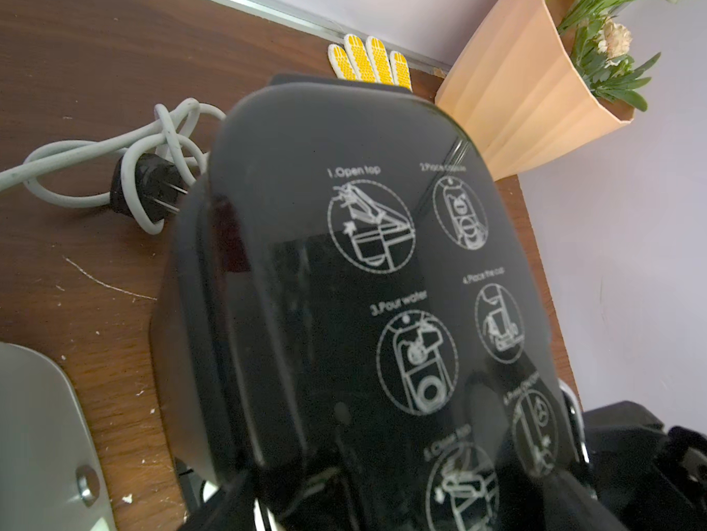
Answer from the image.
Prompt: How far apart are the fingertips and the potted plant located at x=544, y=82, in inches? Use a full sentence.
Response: The distance from the fingertips to the potted plant located at x=544, y=82 is 14.7 inches.

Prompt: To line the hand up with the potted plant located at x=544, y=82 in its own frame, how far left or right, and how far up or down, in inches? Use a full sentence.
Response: Aligning the claw with the potted plant located at x=544, y=82 in the tool frame takes 6.0 inches to the right and 3.5 inches up.

